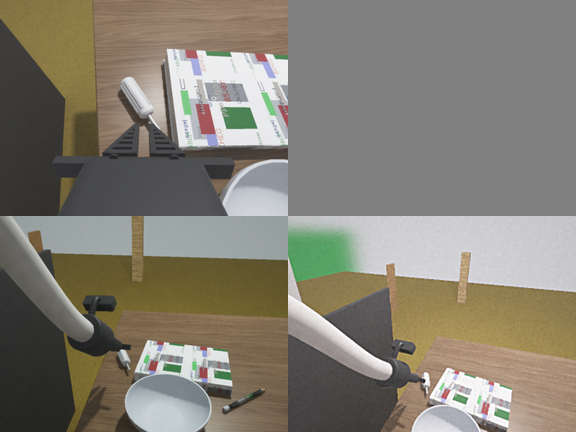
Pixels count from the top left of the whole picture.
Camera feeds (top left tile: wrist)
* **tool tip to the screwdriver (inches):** 3.2
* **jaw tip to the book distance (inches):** 6.1
